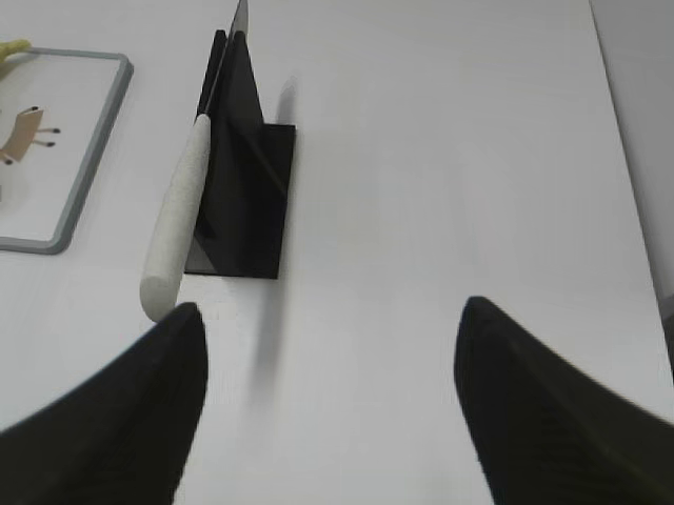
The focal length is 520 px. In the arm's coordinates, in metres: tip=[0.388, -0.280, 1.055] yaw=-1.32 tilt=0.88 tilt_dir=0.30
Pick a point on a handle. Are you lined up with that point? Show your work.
Handle: pixel (174, 228)
Going straight down, the gripper lands at: (352, 439)
Gap right in the picture: about -0.094 m
Gap up in the picture: about 0.098 m
Picture right, in the arm's axes = (cos(yaw), sin(yaw)) = (cos(-1.32), sin(-1.32)) = (0.248, -0.969)
Picture up, in the arm's axes = (-sin(yaw), cos(yaw)) = (0.969, 0.248)
Move = gap right * picture right + gap up * picture up = -0.094 * (0.248, -0.969) + 0.098 * (0.969, 0.248) = (0.072, 0.115) m
Goal = tip + move = (0.388, -0.280) + (0.072, 0.115) = (0.460, -0.165) m
Length of the move = sqrt(0.072^2 + 0.115^2) = 0.136 m
Lined up (within 0.02 m)? 0.136 >= 0.02, so no
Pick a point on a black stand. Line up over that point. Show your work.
Black stand: pixel (237, 242)
Going straight down, the gripper lands at: (352, 439)
Gap right in the picture: about -0.088 m
Gap up in the picture: about 0.144 m
Picture right, in the arm's axes = (cos(yaw), sin(yaw)) = (cos(-1.32), sin(-1.32)) = (0.248, -0.969)
Picture up, in the arm's axes = (-sin(yaw), cos(yaw)) = (0.969, 0.248)
Move = gap right * picture right + gap up * picture up = -0.088 * (0.248, -0.969) + 0.144 * (0.969, 0.248) = (0.118, 0.121) m
Goal = tip + move = (0.388, -0.280) + (0.118, 0.121) = (0.506, -0.159) m
Length of the move = sqrt(0.118^2 + 0.121^2) = 0.169 m
Lined up before the move (within 0.02 m)? 0.169 >= 0.02, so no
